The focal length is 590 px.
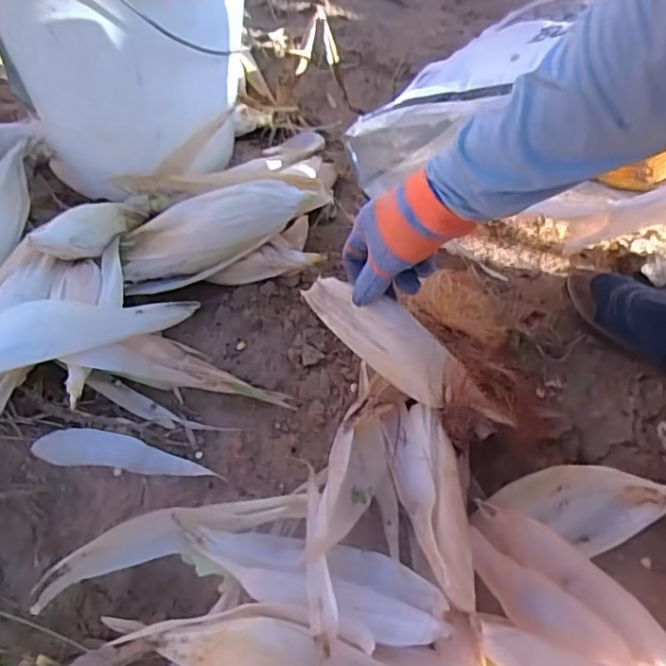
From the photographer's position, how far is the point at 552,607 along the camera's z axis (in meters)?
0.469

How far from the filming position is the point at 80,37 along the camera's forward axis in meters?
0.539

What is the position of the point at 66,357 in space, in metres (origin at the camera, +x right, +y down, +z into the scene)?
(-0.232, 0.021, 0.516)

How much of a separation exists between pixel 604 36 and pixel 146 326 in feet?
1.398

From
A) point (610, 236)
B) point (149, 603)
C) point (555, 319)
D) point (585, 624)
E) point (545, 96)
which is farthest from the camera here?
point (555, 319)

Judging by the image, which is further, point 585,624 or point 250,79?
point 250,79

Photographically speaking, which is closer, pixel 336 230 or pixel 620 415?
pixel 620 415

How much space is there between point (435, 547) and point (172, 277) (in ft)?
1.235

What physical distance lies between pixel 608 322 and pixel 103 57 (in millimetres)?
574

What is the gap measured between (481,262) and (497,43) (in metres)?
0.280

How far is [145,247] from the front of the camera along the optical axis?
2.014ft

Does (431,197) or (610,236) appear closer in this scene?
(431,197)

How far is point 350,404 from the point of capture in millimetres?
597

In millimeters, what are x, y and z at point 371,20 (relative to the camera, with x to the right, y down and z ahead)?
(68, -555, 1050)

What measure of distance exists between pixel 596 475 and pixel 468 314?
188mm

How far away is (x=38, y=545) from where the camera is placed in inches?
21.20

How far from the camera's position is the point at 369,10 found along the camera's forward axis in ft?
3.508

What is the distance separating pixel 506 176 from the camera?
1.218ft

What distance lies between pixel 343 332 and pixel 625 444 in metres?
0.302

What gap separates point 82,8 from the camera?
1.676 feet

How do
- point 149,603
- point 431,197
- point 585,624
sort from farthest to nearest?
point 149,603
point 585,624
point 431,197

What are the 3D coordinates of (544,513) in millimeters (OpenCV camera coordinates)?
(191, 163, 534)

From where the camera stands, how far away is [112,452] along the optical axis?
1.777ft
